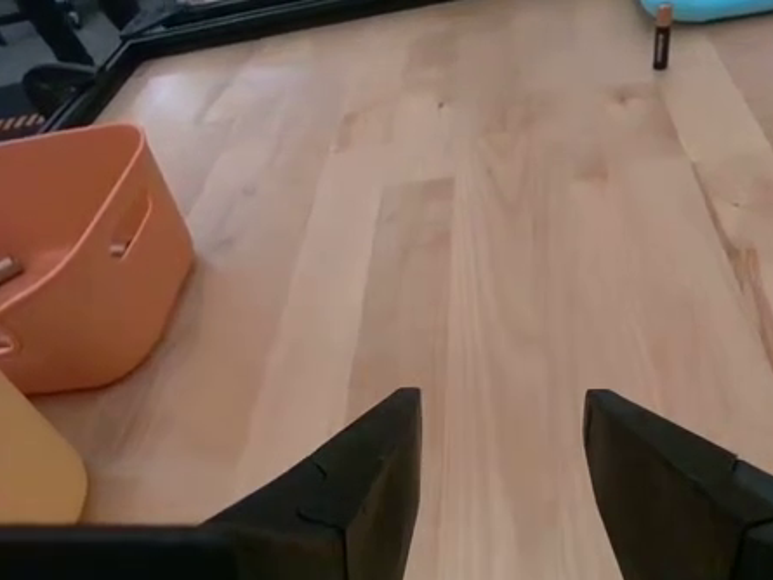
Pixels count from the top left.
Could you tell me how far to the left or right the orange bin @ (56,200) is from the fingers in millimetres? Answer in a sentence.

Relative to the jaws, the side-to-side position of the orange bin @ (56,200) is 264mm to the left.

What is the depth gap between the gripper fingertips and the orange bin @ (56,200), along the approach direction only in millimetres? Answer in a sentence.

Moving straight along its axis, the tool tip reaches the level of the orange bin @ (56,200) after 255mm.

